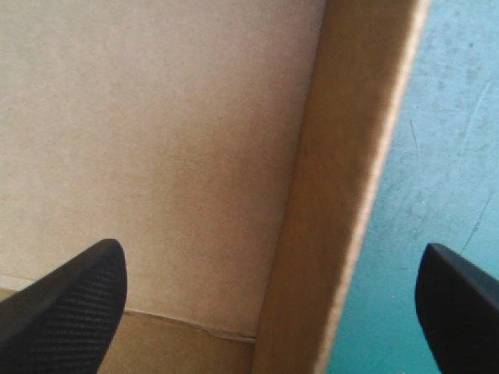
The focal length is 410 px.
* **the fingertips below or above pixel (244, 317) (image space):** above
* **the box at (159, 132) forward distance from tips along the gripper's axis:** 8 cm
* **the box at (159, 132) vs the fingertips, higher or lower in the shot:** higher
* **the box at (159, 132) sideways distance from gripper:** 5 cm to the left
